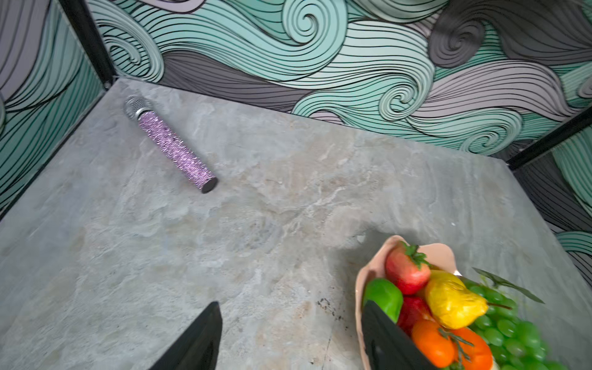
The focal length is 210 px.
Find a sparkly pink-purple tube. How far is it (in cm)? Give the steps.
Position in the image: (176, 149)
Opposite edges: (128, 98), (214, 187)
Apparent span = √((214 − 128)² + (187 − 98)²) = 124 px
Actual span ≈ 23.1 cm
Depth = focal length × actual span ÷ apparent span = 210 × 23.1 ÷ 124 = 39.1 cm
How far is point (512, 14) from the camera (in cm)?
40.6
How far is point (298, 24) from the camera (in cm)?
42.7
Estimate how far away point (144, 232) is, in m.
0.322
